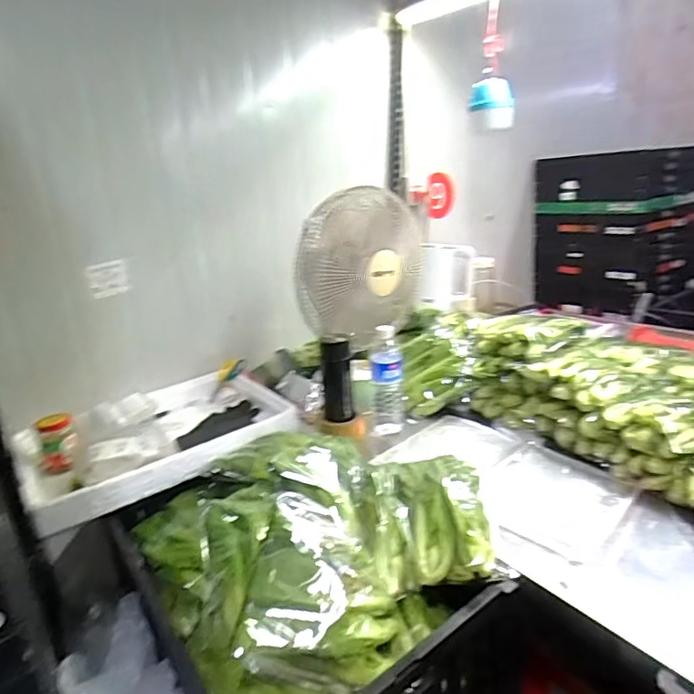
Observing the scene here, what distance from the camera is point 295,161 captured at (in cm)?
141.2

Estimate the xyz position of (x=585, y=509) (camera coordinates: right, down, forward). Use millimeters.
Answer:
(371, 252, 826)

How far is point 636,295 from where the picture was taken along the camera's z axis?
5.624ft

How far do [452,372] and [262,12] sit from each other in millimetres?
861

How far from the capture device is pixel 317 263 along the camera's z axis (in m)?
1.085

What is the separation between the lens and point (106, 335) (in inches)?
45.94

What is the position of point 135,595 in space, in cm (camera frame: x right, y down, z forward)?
(-34.0, 39.8, 82.3)

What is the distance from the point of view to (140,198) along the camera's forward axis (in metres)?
1.150

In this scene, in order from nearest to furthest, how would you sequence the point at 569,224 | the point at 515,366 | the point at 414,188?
the point at 515,366
the point at 414,188
the point at 569,224

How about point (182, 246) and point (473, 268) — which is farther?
point (473, 268)

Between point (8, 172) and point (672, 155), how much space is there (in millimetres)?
1857

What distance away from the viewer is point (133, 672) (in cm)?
65.9

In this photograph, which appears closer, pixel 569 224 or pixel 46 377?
pixel 46 377

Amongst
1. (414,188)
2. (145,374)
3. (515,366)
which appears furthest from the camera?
(414,188)

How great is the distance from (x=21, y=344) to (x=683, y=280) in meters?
2.061

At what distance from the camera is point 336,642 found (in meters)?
0.589

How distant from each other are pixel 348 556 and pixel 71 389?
0.815 m

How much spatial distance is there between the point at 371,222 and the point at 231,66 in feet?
1.665

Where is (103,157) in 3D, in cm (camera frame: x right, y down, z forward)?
(-51.5, -40.1, 105.6)

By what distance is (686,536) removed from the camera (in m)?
0.739

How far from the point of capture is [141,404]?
1111 millimetres

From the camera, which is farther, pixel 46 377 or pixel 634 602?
pixel 46 377

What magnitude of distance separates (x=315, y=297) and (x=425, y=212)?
0.610 m
